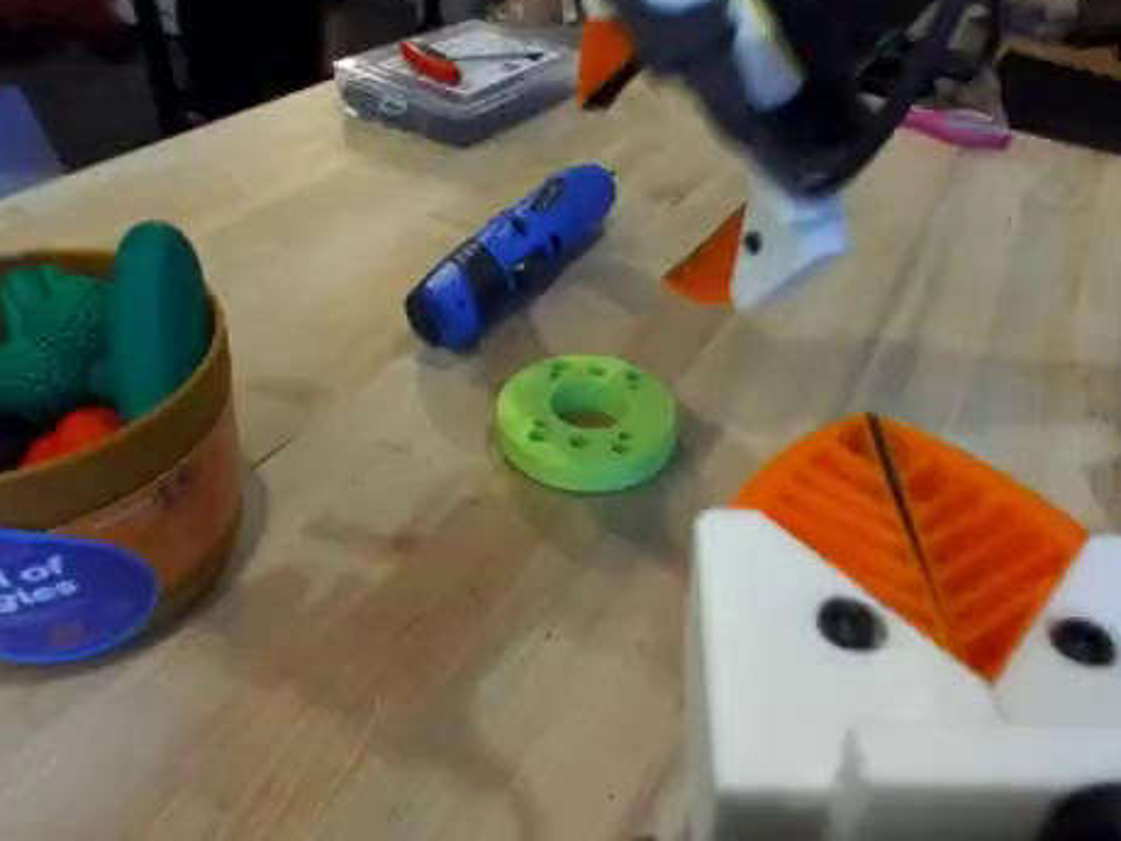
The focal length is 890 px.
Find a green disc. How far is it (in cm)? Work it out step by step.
Pixel: (588, 410)
Edge pixels: (495, 424), (676, 424)
Apparent span = 676 - 495 = 181 px
True span ≈ 8.6 cm
Distance from the camera = focal length * true span / apparent span = 890 * 8.6 / 181 = 42.3 cm
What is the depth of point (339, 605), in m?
0.348
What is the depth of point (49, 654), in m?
0.300
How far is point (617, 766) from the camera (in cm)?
30.7
